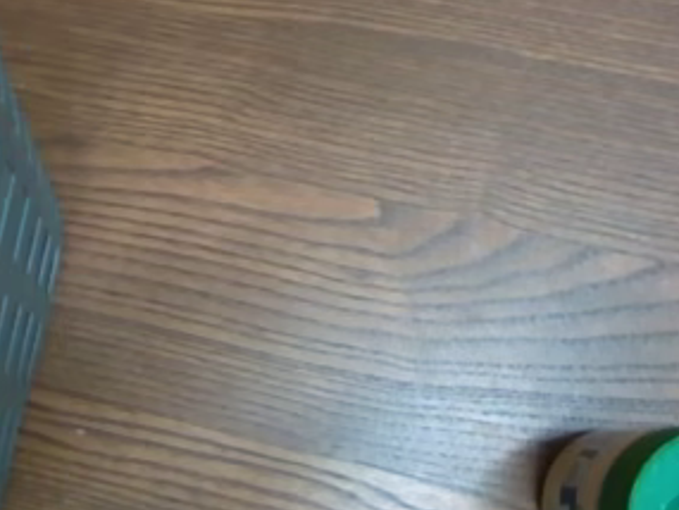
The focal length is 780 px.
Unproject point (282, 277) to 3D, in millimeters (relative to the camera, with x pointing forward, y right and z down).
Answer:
(363, -28, 11)

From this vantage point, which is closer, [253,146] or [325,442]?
[325,442]

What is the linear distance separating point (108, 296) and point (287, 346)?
87mm

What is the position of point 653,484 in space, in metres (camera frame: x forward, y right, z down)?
(0.275, 0.105, 0.078)

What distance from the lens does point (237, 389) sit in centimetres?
34.9

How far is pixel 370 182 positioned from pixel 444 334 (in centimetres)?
8.0

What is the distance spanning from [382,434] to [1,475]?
166 millimetres

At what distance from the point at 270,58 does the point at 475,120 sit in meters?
0.105

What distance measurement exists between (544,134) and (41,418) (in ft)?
0.898

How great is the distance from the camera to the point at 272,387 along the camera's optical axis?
1.152ft

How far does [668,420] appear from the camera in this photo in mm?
367

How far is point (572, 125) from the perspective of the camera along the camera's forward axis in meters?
0.396

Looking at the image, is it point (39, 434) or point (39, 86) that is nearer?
point (39, 434)

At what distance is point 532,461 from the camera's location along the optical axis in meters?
0.356

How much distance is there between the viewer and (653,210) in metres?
0.390

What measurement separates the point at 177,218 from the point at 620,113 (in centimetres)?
22.0

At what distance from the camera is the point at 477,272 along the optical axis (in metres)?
0.374

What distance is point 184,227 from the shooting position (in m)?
0.364

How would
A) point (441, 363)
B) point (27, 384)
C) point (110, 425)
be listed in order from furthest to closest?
point (441, 363) > point (110, 425) > point (27, 384)

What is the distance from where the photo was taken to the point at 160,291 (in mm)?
355

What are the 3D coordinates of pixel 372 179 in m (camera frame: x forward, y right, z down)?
(0.379, 0.014, -0.036)

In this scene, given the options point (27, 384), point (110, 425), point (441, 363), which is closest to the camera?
point (27, 384)

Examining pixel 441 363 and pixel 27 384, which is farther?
pixel 441 363
